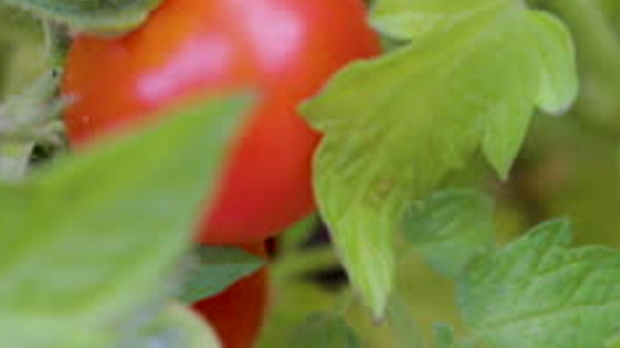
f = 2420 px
Looking at this photo, what's the depth of the ripe red tomato seen at (222, 51) (metres)? About 0.297 m.
